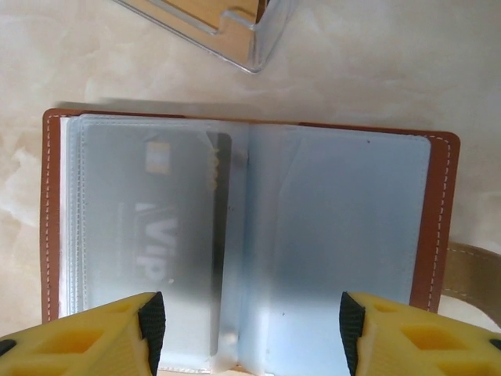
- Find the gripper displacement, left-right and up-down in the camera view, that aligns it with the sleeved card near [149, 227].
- left: 38 mm, up: 11 mm
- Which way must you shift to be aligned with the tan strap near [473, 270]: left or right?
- right
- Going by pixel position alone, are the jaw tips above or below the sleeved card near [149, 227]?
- below
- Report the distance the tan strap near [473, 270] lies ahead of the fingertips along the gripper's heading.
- 20 mm
